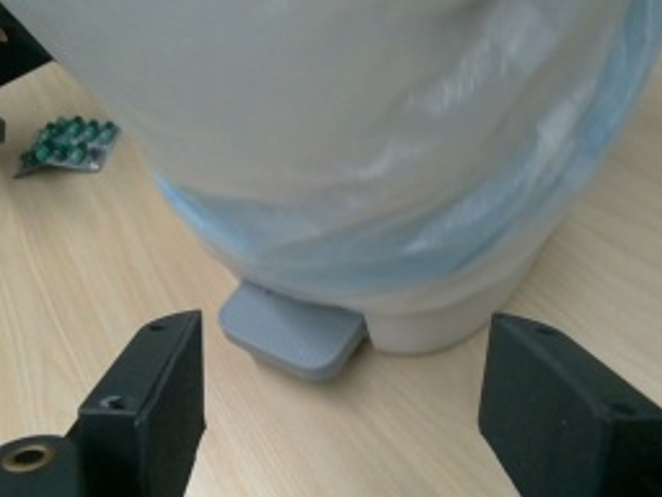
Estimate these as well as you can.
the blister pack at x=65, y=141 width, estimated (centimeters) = 6
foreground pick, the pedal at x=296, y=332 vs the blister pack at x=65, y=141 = pedal
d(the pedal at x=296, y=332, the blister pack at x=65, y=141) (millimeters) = 282
